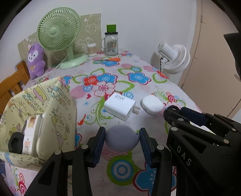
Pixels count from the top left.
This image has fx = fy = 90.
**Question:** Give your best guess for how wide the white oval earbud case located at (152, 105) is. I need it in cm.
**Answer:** 5.2 centimetres.

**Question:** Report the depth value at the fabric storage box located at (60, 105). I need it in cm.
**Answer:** 12.0 centimetres.

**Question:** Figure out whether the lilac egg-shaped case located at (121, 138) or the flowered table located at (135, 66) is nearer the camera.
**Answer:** The lilac egg-shaped case.

